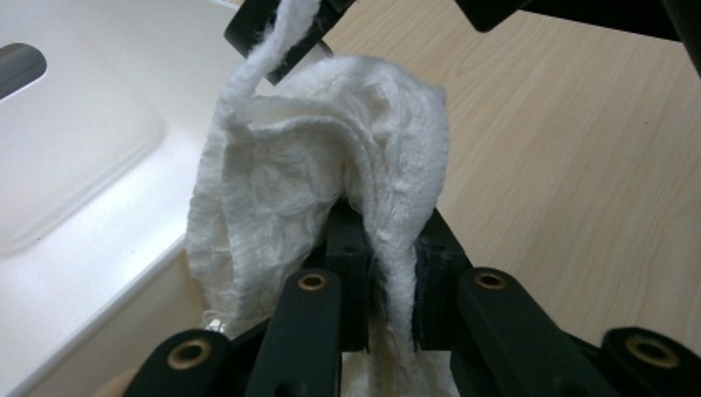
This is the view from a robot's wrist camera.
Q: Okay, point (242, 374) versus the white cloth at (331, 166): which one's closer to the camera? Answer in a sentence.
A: Of point (242, 374) and the white cloth at (331, 166), the lower depth value goes to point (242, 374).
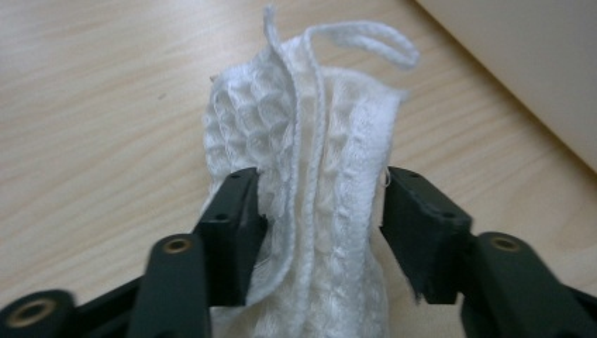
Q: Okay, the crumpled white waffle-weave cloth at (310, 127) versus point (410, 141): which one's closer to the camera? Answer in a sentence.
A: Of the crumpled white waffle-weave cloth at (310, 127) and point (410, 141), the lower depth value goes to the crumpled white waffle-weave cloth at (310, 127).
